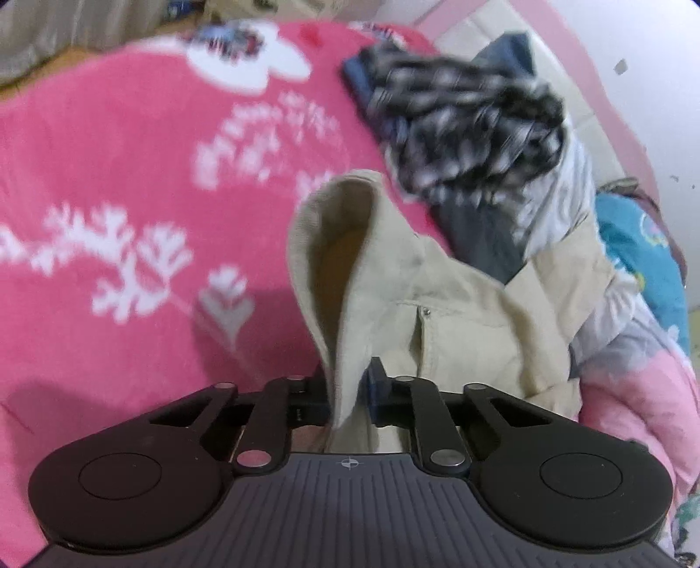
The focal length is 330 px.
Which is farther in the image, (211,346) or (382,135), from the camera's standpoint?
(382,135)

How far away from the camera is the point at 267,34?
13.31 inches

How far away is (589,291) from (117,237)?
0.69 m

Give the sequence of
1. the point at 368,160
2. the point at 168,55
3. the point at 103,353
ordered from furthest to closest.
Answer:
1. the point at 368,160
2. the point at 168,55
3. the point at 103,353

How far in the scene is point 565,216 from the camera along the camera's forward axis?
1.469 feet

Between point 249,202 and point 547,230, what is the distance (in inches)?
17.73

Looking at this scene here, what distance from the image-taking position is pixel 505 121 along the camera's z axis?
1.176 feet

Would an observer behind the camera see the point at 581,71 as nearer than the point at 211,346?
No

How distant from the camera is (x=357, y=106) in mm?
400

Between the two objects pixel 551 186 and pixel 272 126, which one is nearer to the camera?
pixel 272 126

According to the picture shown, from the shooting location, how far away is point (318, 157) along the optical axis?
11.77 inches

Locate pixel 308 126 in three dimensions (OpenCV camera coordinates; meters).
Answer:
(-0.041, -0.164, 0.309)

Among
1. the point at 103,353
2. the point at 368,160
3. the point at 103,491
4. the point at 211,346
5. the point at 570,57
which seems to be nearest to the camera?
the point at 103,491

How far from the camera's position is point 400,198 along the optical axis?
1.244 feet

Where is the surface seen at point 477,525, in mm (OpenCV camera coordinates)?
(22, 40, 41)

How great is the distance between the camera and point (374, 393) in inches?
4.03

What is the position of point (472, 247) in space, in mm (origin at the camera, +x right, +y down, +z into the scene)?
(159, -49, 398)

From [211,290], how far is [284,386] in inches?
4.43

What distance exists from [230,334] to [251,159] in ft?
0.47

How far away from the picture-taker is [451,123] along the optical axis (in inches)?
13.95

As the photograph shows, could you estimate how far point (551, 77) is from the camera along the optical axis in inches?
35.59

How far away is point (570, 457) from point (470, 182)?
41.6cm

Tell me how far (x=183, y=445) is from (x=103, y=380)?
0.11 metres
